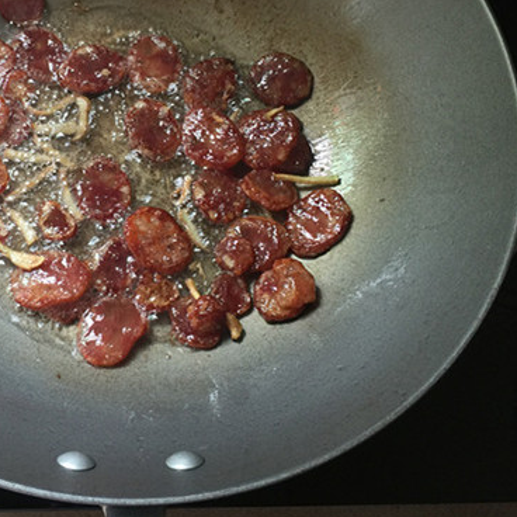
the sliced chinese sausage near <51, 281> width across (centimeters): 2.3
physical length of the sliced chinese sausage near <51, 281> (centimeters): 3.5
lens-to-sliced chinese sausage near <51, 281> distance (centimeters): 54.7
